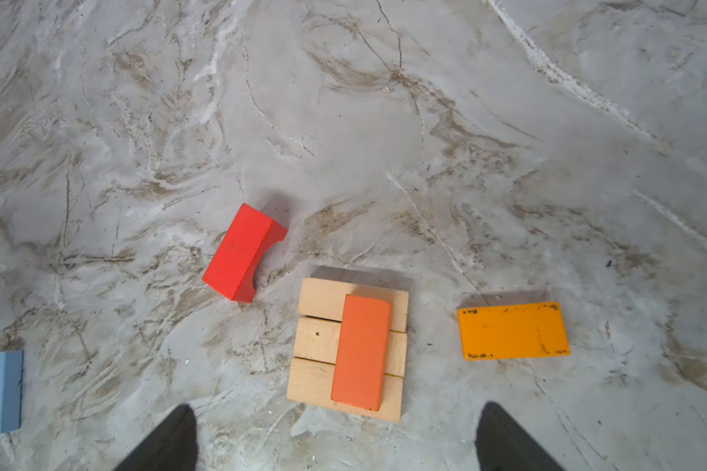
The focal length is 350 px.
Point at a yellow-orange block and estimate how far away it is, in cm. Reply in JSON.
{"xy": [513, 330], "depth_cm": 20.8}
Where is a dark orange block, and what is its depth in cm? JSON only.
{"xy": [362, 351], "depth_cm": 21.2}
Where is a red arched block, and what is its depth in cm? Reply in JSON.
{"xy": [243, 251], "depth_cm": 24.6}
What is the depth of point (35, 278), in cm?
32.4
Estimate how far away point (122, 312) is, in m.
0.292
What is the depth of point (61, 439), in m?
0.278
